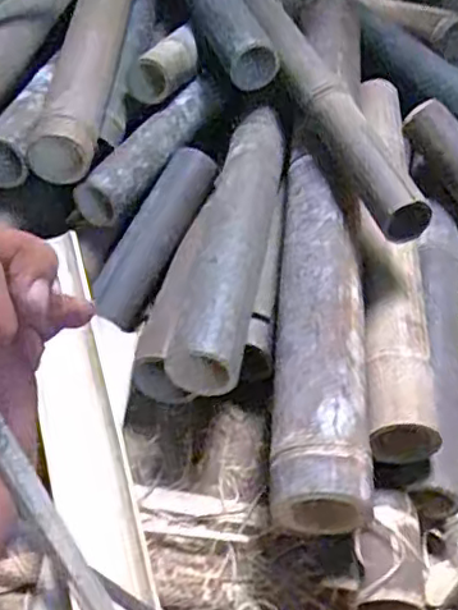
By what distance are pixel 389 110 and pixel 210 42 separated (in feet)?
0.818

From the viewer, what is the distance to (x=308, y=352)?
2.110 feet

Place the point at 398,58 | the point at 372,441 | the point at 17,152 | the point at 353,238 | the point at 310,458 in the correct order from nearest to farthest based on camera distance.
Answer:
1. the point at 310,458
2. the point at 372,441
3. the point at 353,238
4. the point at 17,152
5. the point at 398,58

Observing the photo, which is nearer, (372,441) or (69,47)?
(372,441)

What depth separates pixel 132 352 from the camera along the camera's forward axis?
0.746m

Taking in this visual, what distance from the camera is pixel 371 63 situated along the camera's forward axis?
973 mm

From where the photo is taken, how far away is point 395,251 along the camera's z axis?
698 mm

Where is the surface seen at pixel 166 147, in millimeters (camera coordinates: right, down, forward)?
(-74, -188, 852)

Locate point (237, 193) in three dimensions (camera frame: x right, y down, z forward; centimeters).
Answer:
(0.9, -12.7, 81.8)

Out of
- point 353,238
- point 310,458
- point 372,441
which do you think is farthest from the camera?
point 353,238

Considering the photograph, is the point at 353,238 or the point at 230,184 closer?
the point at 353,238

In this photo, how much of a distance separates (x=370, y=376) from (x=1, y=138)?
47.0cm

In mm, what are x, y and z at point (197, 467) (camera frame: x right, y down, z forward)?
(-31, 160, 720)

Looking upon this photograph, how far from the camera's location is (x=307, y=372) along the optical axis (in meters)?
0.630

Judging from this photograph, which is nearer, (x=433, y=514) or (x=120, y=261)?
(x=433, y=514)

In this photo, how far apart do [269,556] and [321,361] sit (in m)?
0.185

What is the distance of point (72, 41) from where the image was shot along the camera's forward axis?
86.6 centimetres

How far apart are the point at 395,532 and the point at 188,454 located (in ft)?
0.699

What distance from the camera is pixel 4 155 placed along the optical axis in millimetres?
798

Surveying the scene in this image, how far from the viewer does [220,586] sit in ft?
2.111

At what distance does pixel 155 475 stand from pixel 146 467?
0.46 inches

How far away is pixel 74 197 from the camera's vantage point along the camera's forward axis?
2.707ft

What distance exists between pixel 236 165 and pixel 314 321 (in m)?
0.267
